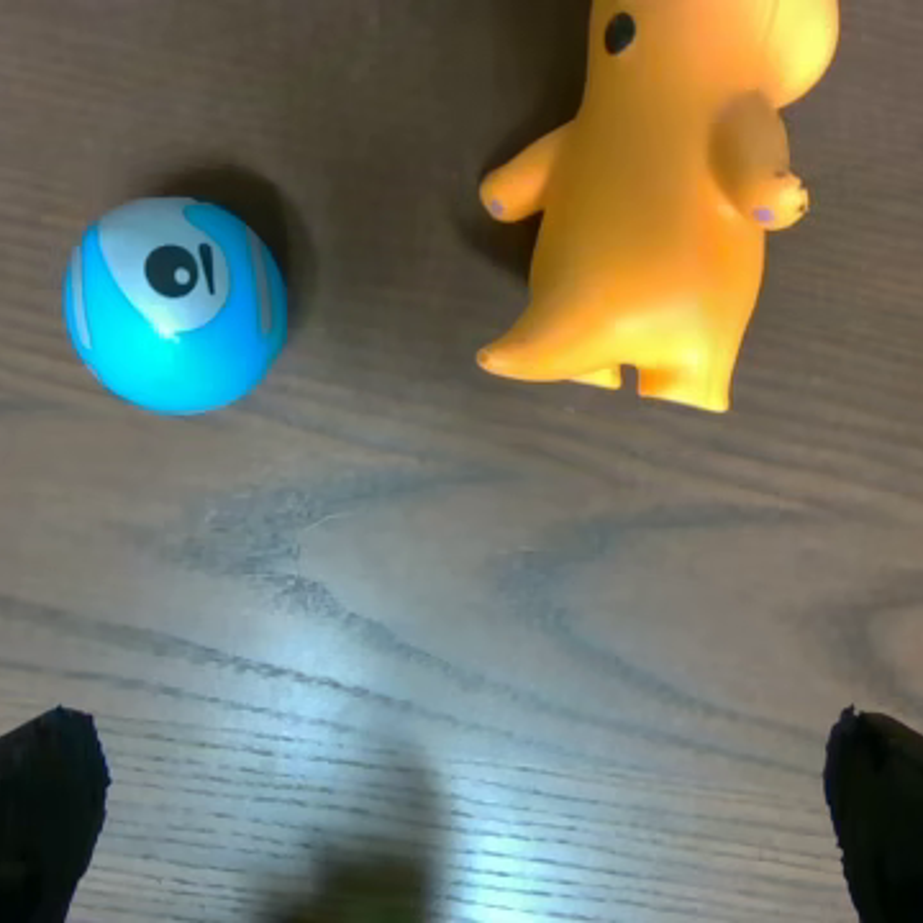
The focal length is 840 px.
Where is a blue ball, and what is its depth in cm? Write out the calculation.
Location: (175, 285)
Opposite edges: (65, 306), (285, 306)
Apparent span = 285 - 65 = 220 px
Physical span ≈ 5.6 cm
Distance from the camera = focal length × physical span / apparent span = 840 × 5.6 / 220 = 21.4 cm
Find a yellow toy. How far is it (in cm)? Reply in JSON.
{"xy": [660, 183], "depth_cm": 20.6}
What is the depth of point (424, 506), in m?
0.272
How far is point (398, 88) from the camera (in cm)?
25.9
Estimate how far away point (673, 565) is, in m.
0.278
